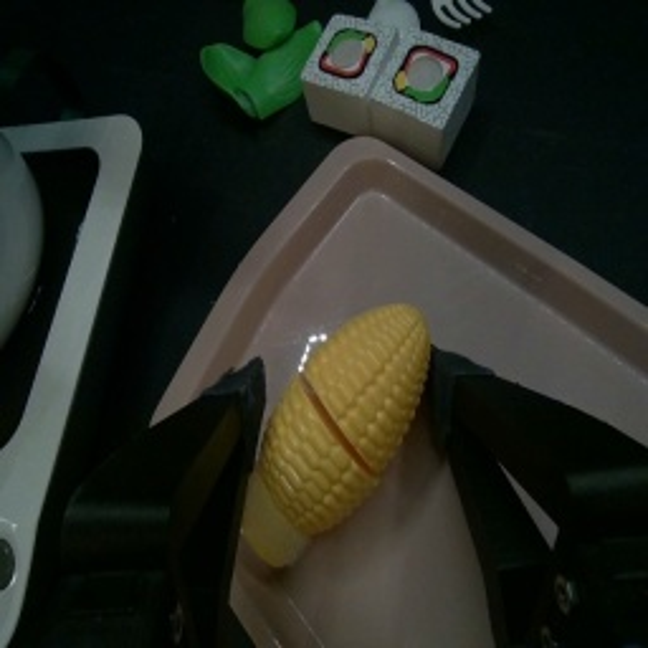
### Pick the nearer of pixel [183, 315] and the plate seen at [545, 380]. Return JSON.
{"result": "plate seen at [545, 380]"}

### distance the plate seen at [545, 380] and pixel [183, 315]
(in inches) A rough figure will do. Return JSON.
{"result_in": 6}

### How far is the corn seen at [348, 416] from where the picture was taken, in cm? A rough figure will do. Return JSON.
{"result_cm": 11}

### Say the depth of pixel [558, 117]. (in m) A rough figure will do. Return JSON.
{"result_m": 0.17}

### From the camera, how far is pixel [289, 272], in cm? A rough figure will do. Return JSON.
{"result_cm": 17}

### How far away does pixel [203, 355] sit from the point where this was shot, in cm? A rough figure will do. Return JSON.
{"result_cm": 15}

